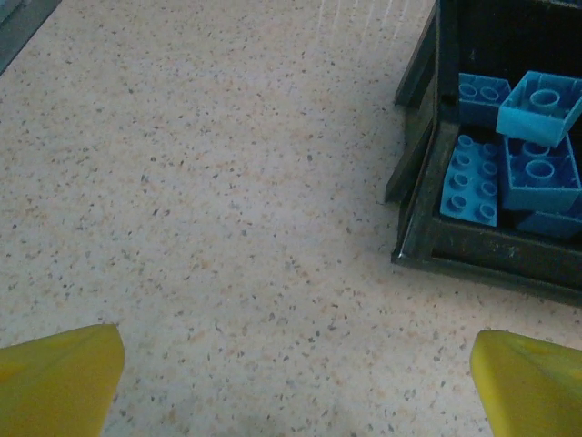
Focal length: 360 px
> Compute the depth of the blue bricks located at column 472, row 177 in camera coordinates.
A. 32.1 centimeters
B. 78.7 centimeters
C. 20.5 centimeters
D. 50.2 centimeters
C
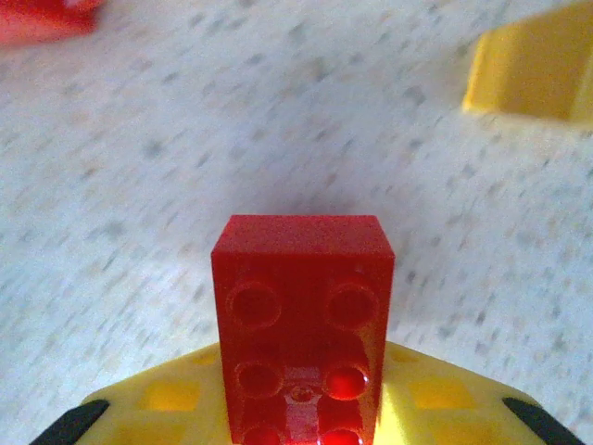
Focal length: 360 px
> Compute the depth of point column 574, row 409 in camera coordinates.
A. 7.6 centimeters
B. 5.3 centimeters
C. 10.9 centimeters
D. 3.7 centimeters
C
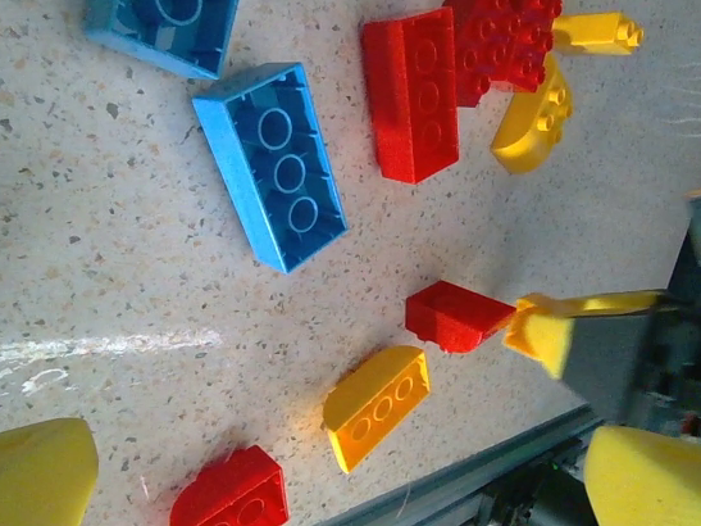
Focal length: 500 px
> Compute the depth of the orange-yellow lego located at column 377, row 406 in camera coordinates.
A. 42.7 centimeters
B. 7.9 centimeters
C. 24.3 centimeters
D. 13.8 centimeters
C
